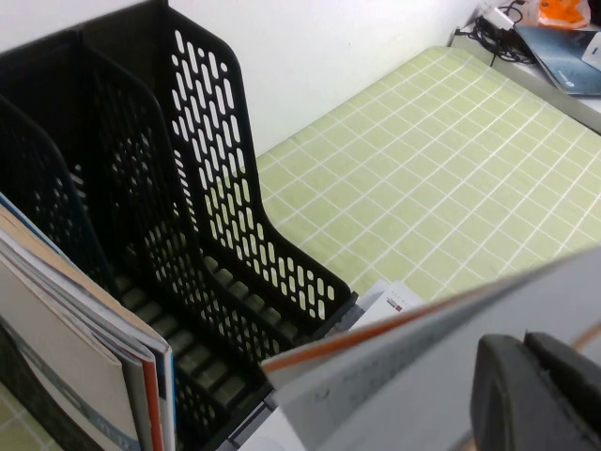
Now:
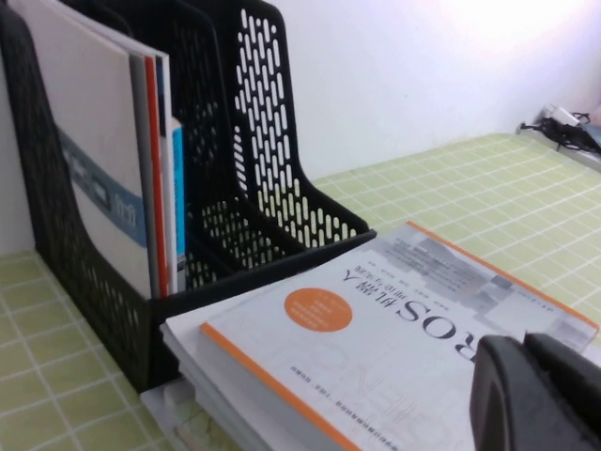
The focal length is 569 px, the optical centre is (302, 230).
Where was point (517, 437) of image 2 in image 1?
on the gripper
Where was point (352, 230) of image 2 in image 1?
[329, 287]
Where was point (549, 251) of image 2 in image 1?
[500, 219]
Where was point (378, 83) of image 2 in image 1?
[321, 47]
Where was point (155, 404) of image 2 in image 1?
out of view
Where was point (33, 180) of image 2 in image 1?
out of view
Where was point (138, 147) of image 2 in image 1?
[134, 419]
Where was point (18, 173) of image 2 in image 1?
out of view
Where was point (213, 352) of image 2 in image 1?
out of view
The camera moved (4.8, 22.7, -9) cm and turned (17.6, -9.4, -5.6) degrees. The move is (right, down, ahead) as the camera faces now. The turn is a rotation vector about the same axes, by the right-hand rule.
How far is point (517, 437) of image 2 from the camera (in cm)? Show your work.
In image 1: it moves with the camera, so can't triangulate
Depth ≈ 7.7 cm
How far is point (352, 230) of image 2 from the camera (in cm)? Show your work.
In image 1: (329, 287)
Lens distortion: small
Without the rotation = (329, 287) rotated by (-17.6, 9.4, 5.6) degrees = (416, 487)
Shift in y = 487 - 230 = 257 px
Pixels from centre = 487 - 230 = 257 px
Depth = (focal length × move down - pixels from centre × move ahead) / shift = (569 × 22.7 - 257 × (-9)) / 257 = (12916.3 - (-2313)) / 257 = 15229.3 / 257 = 59.3 cm
